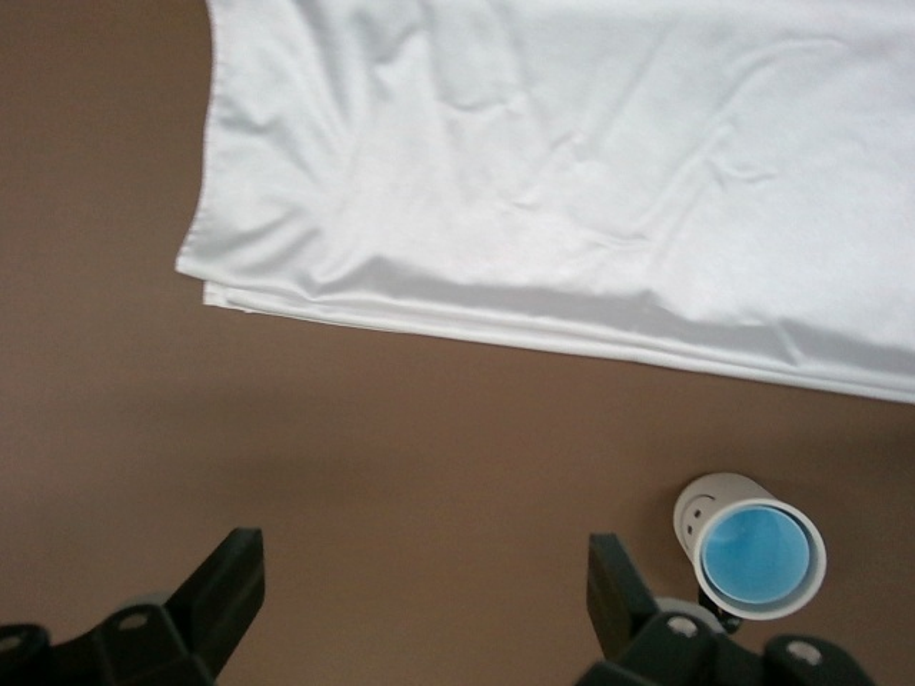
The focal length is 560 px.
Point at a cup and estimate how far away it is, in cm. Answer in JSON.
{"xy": [754, 549], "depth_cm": 46.3}
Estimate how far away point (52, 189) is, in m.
0.563
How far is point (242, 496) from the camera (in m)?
0.559
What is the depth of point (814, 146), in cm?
46.1
